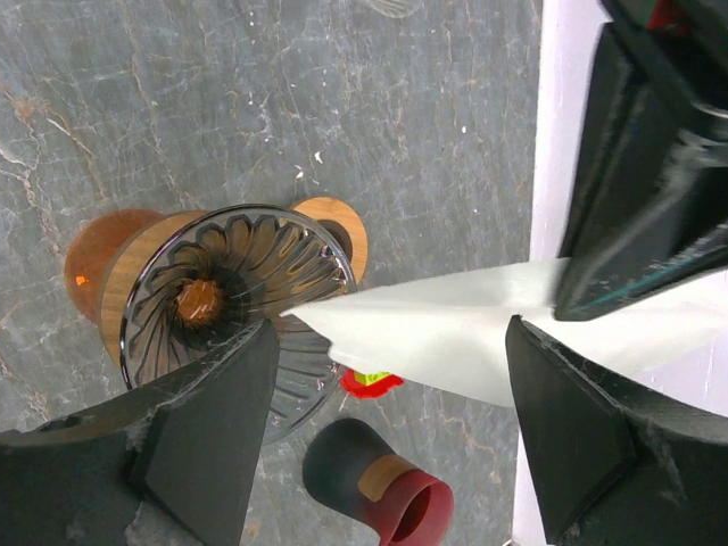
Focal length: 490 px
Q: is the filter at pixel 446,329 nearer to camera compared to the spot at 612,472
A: nope
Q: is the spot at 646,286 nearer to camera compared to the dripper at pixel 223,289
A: yep
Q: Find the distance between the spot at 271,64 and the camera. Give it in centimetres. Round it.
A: 41 centimetres
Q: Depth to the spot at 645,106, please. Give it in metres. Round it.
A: 0.09 metres
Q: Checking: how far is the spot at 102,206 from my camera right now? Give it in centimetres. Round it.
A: 35 centimetres
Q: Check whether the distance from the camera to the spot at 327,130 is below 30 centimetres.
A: nope
